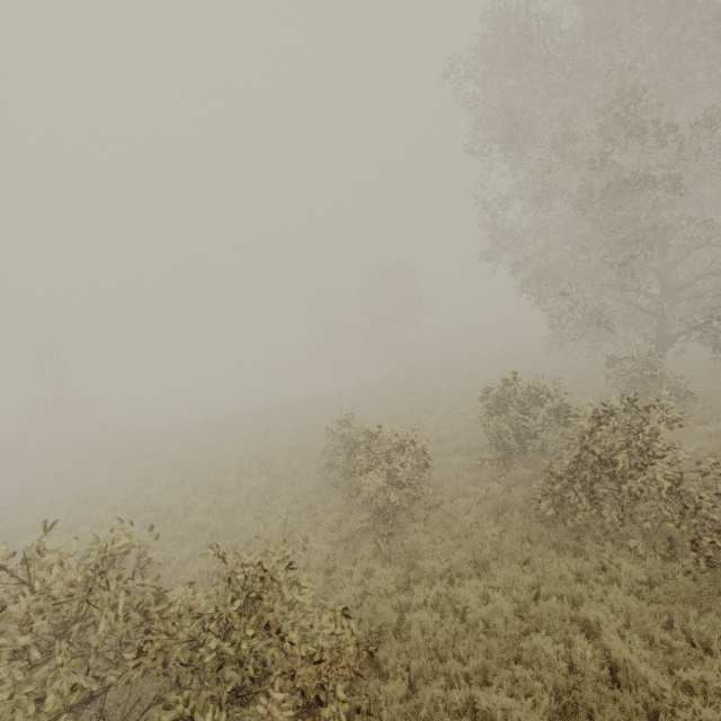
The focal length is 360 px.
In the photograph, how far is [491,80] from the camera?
13.6 m

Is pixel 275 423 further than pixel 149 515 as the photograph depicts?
Yes

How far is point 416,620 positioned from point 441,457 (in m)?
7.37

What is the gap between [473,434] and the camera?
14742 mm

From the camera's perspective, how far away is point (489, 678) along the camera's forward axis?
505 cm

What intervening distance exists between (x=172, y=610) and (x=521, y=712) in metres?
4.42

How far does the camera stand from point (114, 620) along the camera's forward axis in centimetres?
398

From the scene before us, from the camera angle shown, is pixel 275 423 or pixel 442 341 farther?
pixel 442 341

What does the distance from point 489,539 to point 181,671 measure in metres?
6.47

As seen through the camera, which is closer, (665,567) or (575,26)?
(665,567)

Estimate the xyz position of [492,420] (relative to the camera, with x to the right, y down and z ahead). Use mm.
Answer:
(3876, 1765, 10555)

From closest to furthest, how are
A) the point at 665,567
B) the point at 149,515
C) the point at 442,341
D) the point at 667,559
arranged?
the point at 665,567
the point at 667,559
the point at 149,515
the point at 442,341

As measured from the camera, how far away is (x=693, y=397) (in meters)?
13.2

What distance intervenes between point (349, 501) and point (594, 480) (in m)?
6.45

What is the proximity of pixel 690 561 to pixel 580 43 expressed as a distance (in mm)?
15104

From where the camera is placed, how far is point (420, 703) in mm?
5180

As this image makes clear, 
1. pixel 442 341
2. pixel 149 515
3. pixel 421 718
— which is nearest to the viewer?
pixel 421 718

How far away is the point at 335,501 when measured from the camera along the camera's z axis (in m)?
10.4

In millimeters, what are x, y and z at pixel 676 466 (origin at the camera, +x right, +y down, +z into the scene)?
(8026, 2704, 9156)

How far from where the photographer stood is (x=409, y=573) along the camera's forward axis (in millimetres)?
7543

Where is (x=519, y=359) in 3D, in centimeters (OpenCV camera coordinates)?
(1143, -4, 2584)
